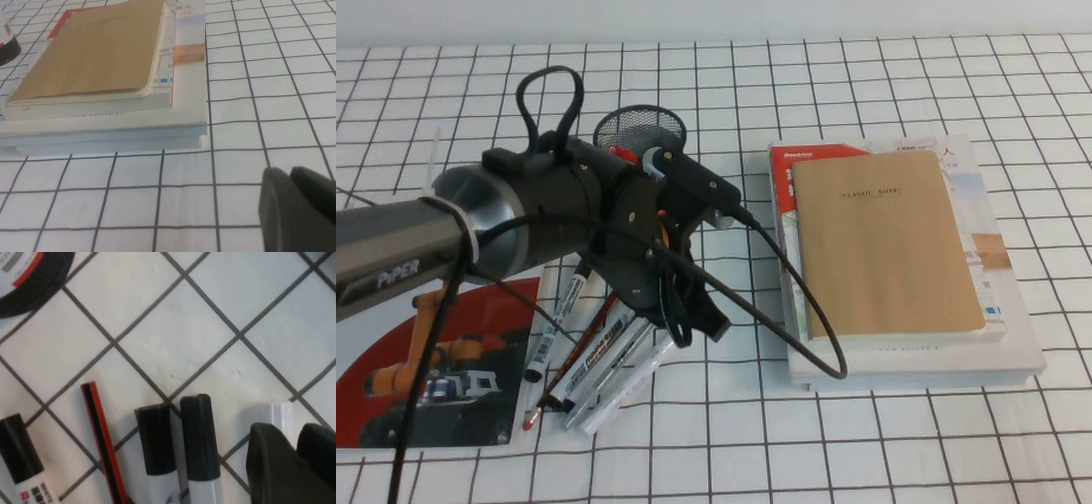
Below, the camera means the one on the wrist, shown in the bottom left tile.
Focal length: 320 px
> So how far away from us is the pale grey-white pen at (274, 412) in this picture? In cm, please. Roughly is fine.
The pale grey-white pen at (274, 412) sits about 14 cm away.
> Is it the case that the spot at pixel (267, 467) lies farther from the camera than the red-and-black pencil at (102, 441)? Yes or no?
no
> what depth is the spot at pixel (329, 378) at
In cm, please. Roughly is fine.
Its depth is about 15 cm.
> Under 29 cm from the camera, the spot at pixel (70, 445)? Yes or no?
yes
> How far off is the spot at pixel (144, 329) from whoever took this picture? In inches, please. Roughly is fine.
Depth: 6 in.
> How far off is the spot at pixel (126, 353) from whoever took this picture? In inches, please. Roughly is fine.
Somewhere near 6 in.
